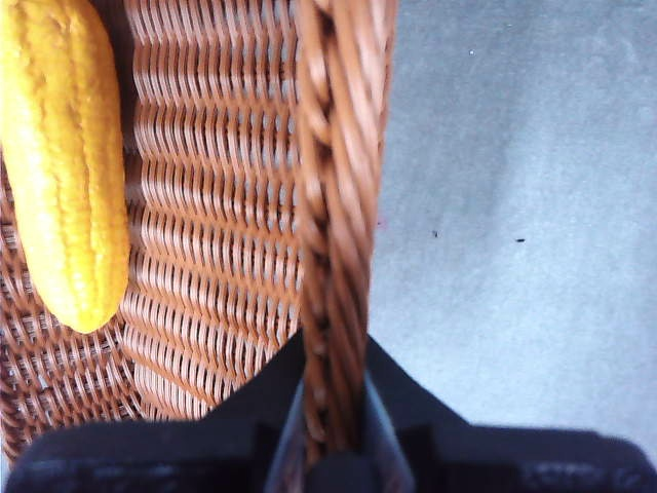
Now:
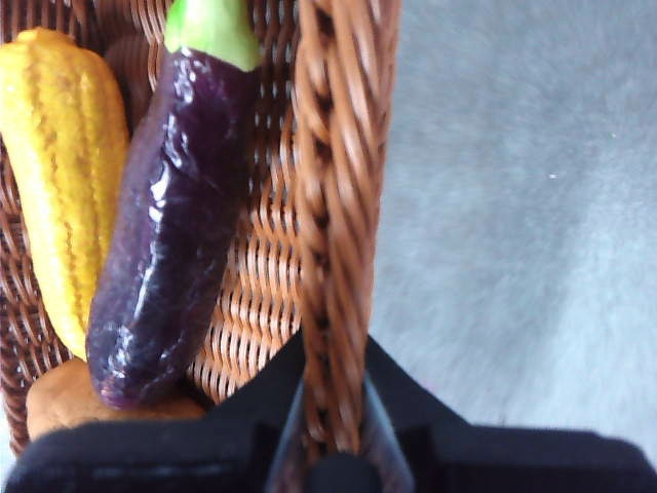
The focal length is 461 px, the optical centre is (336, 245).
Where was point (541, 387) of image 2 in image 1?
[460, 207]
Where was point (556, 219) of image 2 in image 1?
[471, 85]
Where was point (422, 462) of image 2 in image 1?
on the gripper
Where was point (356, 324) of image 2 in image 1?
moved
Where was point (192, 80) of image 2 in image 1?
out of view
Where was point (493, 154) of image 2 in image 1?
[430, 38]
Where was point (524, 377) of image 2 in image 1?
[448, 202]
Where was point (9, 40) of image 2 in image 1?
out of view
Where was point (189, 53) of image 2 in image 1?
out of view
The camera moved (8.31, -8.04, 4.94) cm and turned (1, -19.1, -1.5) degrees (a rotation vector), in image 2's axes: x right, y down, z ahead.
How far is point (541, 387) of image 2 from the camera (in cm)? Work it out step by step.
Match in image 1: (460, 207)
Lens distortion: small
With the camera's turn undone = (460, 207) rotated by (-1, 19.1, 1.5) degrees = (650, 216)
Disparity in y = 216 - 387 = -171 px
Pixels from centre = 216 - 245 = -29 px
Depth = (focal length * move down - pixels from centre * move ahead) / disparity = (461 * (-8.04) - (-29) * 4.94) / (-171) = (-3706.44 - (-143.26)) / (-171) = -3563.18 / (-171) = 20.8 cm
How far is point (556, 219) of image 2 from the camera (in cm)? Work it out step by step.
Match in image 1: (471, 85)
Lens distortion: small
With the camera's turn undone = (471, 85) rotated by (-1, 19.1, 1.5) degrees = (667, 73)
Disparity in y = 73 - 219 = -146 px
Pixels from centre = 73 - 245 = -172 px
Depth = (focal length * move down - pixels from centre * move ahead) / disparity = (461 * (-8.04) - (-172) * 4.94) / (-146) = (-3706.44 - (-849.68)) / (-146) = -2856.76 / (-146) = 19.6 cm
